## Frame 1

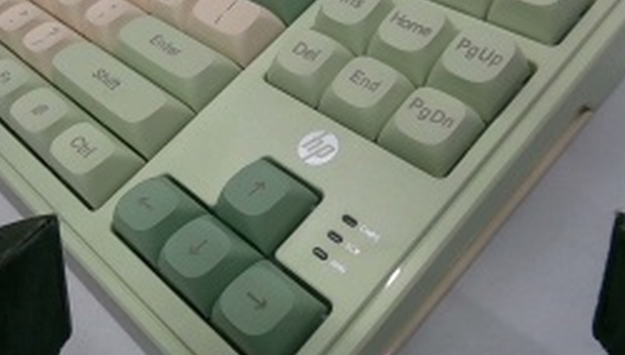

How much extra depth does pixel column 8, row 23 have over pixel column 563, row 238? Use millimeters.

38 millimetres

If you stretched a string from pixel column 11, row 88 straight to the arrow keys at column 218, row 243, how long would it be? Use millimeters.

91 millimetres

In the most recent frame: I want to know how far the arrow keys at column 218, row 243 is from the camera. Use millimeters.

117 millimetres

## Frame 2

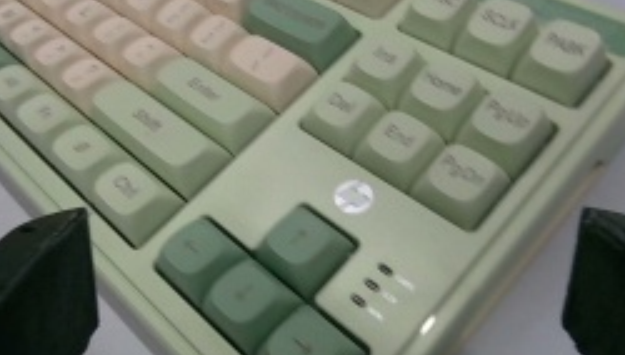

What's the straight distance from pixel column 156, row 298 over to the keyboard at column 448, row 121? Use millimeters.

87 millimetres

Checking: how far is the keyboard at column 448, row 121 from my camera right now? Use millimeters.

144 millimetres

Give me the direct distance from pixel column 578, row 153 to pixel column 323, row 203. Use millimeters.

65 millimetres

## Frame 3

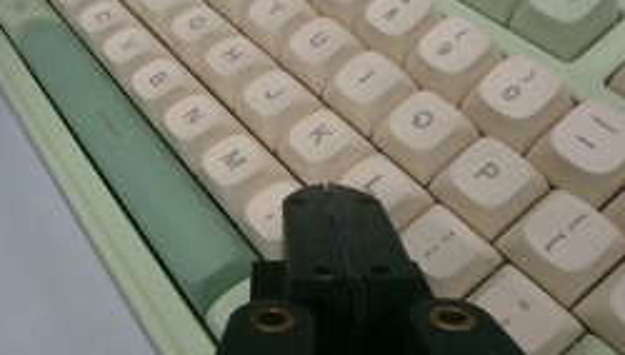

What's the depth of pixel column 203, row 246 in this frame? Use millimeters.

119 millimetres

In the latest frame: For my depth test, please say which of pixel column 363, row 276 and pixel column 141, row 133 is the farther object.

pixel column 141, row 133

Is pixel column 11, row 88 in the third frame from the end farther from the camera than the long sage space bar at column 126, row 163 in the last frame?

yep

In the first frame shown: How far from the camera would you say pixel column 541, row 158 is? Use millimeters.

141 millimetres

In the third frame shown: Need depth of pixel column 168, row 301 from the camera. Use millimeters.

118 millimetres

